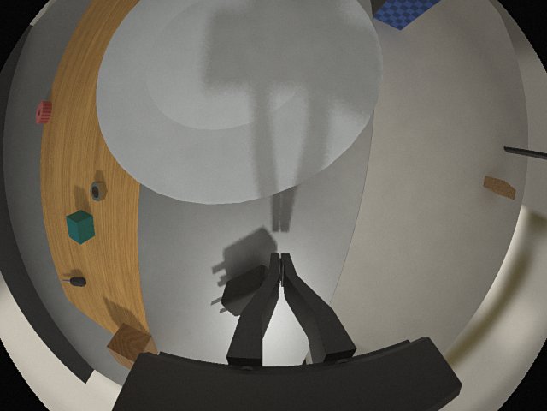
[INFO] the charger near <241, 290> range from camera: 142 mm
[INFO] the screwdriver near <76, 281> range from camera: 167 mm
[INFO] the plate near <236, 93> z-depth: 125 mm
